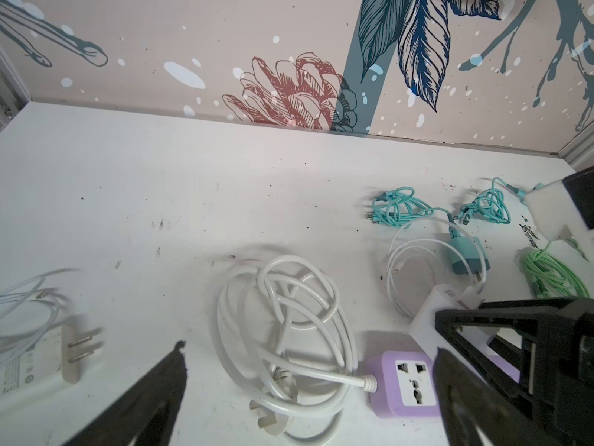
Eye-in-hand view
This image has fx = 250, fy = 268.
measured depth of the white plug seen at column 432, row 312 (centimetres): 21
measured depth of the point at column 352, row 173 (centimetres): 44
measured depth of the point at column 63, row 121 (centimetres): 39
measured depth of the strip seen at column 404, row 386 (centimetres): 22
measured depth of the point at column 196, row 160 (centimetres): 39
